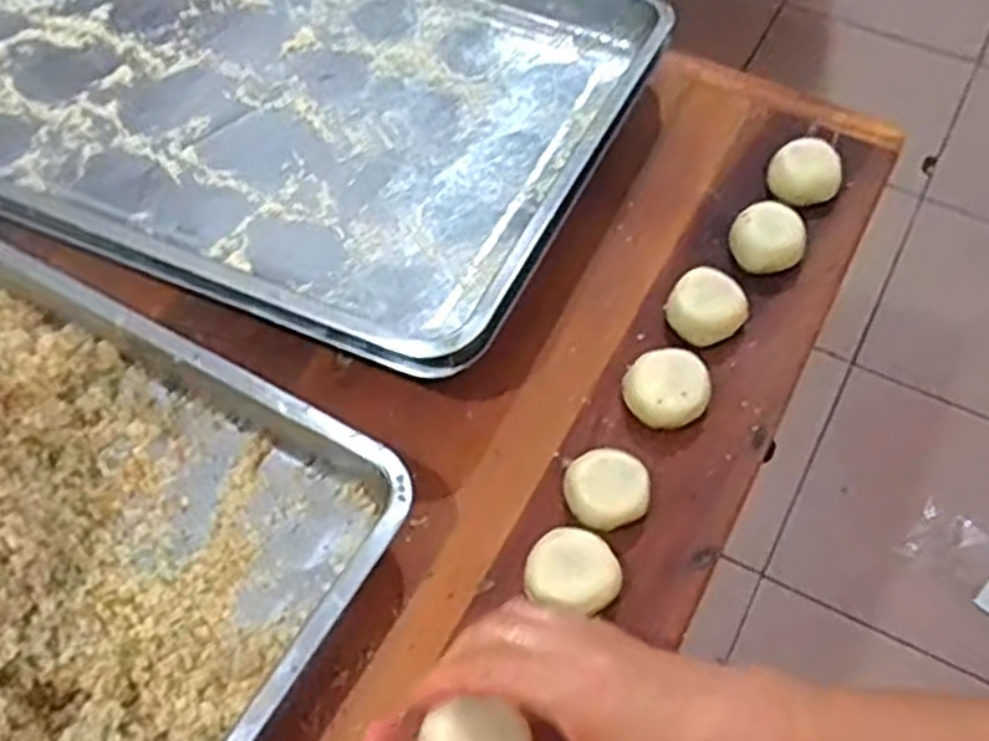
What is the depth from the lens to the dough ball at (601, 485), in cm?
53.3
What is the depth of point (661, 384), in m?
0.555
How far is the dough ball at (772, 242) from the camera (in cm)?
61.8
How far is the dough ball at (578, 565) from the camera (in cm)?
51.5
